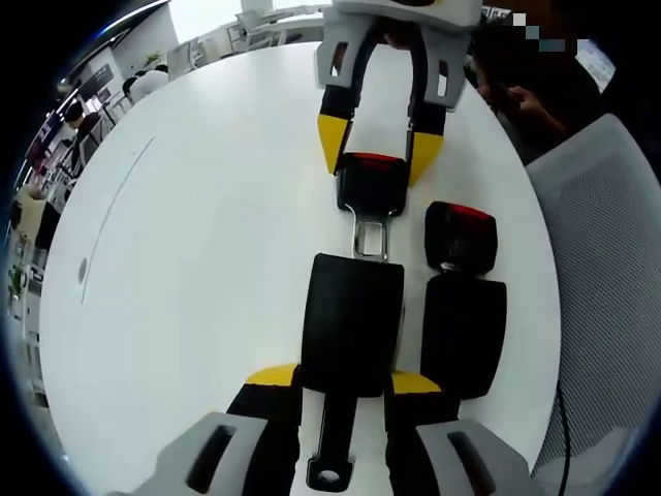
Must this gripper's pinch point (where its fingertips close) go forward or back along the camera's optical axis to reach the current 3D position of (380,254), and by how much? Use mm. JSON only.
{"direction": "forward", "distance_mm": 32}

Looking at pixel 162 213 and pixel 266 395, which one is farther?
pixel 162 213

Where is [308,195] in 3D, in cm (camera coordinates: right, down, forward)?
(-2.4, -5.2, 16.4)

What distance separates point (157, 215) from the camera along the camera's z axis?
162 mm

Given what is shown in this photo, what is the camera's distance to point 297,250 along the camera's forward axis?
0.489ft

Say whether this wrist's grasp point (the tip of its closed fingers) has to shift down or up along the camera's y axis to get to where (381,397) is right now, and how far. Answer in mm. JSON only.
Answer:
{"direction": "down", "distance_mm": 27}

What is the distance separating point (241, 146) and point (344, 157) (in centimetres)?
11.7

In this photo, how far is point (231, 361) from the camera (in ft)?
0.41

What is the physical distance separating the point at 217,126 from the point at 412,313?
0.29m

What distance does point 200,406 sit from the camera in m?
0.11

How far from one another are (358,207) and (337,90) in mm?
86

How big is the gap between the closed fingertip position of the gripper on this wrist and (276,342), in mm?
47

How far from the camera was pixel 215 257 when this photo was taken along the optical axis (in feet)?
0.48

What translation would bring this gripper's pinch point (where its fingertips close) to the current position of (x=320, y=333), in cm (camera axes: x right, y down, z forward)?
(-1.2, -2.5, -1.4)

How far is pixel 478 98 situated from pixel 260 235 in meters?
0.41

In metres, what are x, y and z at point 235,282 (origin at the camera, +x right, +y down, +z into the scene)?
(-0.072, 0.014, 0.142)

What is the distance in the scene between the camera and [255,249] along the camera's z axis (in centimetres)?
14.9

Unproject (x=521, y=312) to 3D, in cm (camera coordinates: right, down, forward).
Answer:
(15.2, 4.1, 13.3)

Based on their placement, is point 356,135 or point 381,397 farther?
point 356,135

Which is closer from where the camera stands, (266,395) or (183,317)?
(266,395)

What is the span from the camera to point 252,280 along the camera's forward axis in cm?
14.2

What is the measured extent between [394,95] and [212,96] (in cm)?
28.8

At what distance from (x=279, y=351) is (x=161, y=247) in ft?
0.47

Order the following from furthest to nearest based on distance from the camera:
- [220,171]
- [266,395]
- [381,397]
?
[220,171], [381,397], [266,395]

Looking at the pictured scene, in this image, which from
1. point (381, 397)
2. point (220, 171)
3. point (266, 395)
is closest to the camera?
point (266, 395)

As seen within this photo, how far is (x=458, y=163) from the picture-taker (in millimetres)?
180

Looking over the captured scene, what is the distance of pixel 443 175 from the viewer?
0.17 m
